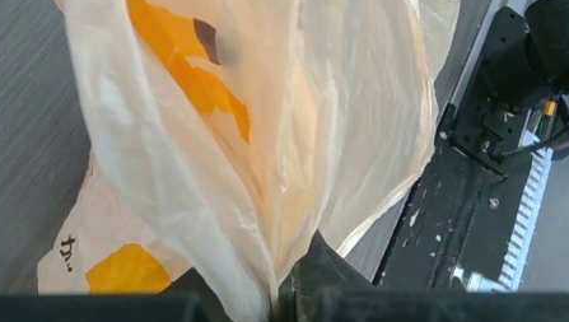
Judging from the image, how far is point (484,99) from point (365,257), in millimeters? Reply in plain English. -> Taking depth into account, point (484,99) and point (365,257) are 216 millimeters apart.
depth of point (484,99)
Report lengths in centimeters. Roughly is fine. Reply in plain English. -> Measured from the camera, point (484,99) is 55 centimeters away.
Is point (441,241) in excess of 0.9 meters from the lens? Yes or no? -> No.
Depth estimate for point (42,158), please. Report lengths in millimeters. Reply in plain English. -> Point (42,158) has a depth from the camera of 387 millimeters.
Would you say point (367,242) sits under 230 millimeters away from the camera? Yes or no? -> No.
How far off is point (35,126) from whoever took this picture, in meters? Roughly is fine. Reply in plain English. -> Along the camera's viewing axis, point (35,126) is 0.39 meters out.
